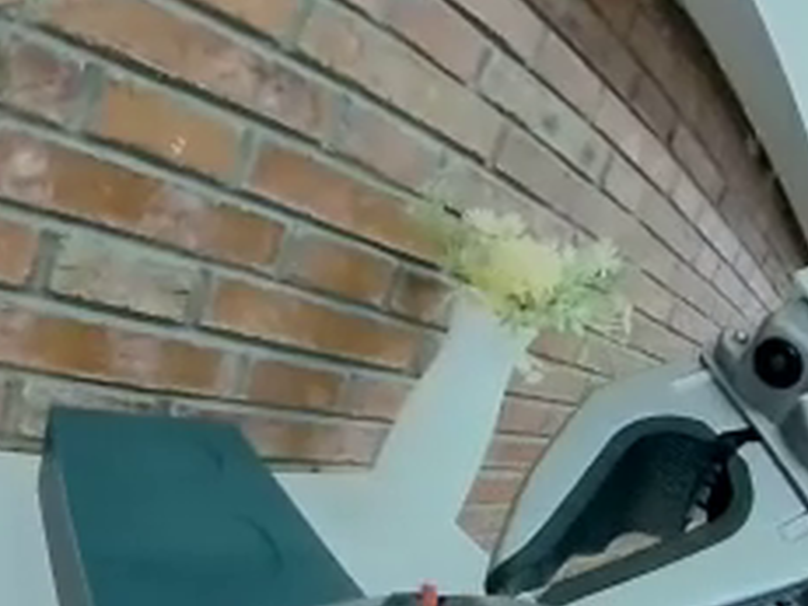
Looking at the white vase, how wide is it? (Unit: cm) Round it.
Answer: 8 centimeters
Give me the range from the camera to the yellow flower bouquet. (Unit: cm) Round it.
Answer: 41 centimeters
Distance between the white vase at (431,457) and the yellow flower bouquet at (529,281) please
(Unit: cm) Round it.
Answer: 18 centimeters
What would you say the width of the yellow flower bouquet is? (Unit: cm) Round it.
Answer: 8 centimeters
